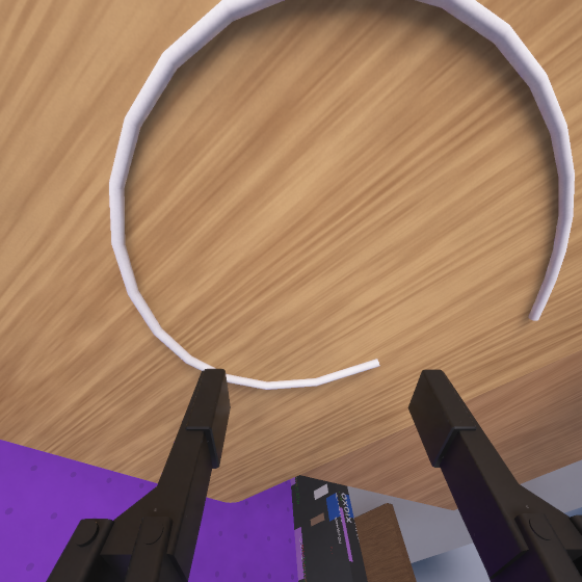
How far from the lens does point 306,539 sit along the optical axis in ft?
3.606

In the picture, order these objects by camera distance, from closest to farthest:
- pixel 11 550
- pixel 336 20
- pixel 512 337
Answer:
pixel 336 20 < pixel 512 337 < pixel 11 550

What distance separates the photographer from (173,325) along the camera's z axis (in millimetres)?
136

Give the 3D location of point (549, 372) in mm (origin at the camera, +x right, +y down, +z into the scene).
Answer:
(174, 55, 193)

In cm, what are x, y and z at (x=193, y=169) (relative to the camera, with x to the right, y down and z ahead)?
(-3.3, -4.1, 9.6)

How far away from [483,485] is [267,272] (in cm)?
9.9

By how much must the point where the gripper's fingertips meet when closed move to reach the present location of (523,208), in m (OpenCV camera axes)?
(0.081, -0.074, -0.002)

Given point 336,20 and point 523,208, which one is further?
point 523,208

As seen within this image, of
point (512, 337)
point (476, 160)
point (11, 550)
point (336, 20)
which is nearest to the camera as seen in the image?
point (336, 20)

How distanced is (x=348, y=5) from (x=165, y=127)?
0.060 m

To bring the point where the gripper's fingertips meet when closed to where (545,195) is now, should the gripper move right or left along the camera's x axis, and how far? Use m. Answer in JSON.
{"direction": "right", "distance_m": 0.087}

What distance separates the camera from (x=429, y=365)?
0.564 feet

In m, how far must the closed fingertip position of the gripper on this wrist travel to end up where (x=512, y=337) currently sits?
0.123

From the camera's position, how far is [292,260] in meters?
0.120

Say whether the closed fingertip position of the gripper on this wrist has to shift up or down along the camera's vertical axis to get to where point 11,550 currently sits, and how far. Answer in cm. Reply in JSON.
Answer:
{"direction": "down", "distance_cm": 26.3}

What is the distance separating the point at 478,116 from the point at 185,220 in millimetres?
106

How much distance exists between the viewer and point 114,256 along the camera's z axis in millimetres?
112

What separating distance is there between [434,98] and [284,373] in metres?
0.140

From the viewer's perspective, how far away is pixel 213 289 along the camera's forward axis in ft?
0.411

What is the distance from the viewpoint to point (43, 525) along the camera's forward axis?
0.363 metres

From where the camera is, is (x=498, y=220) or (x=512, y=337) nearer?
(x=498, y=220)

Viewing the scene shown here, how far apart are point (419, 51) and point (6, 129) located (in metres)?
0.123

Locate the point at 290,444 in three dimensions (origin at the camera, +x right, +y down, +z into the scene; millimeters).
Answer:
(0, 115, 215)

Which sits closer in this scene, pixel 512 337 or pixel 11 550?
pixel 512 337

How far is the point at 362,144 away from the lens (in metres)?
0.096

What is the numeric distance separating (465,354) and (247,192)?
154 millimetres

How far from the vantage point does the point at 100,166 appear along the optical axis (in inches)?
3.66
